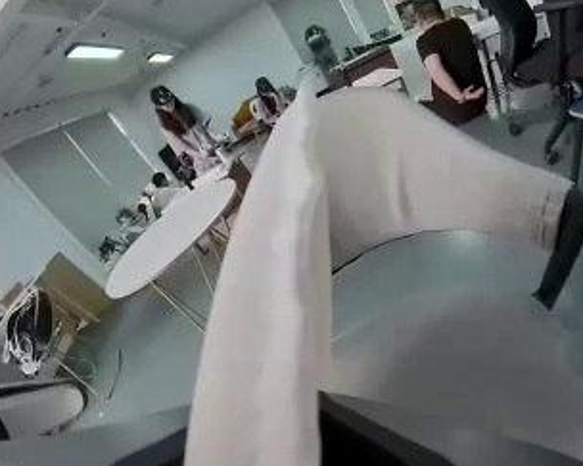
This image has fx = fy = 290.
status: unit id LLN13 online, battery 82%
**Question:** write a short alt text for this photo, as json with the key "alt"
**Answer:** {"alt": "tilted view of an indoor workspace with pale fabric in the foreground and people in the background"}

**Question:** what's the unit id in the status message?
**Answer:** it's LLN13

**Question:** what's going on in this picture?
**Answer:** it's a tilted view of a bright room with a large piece of pale fabric up close, a white round-edged table behind it, and several people around the room, one in a dark top with their hands behind their back.

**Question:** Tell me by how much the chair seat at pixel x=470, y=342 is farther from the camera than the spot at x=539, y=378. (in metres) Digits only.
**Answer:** 0.10

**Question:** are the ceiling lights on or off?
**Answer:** the ceiling lights are on.

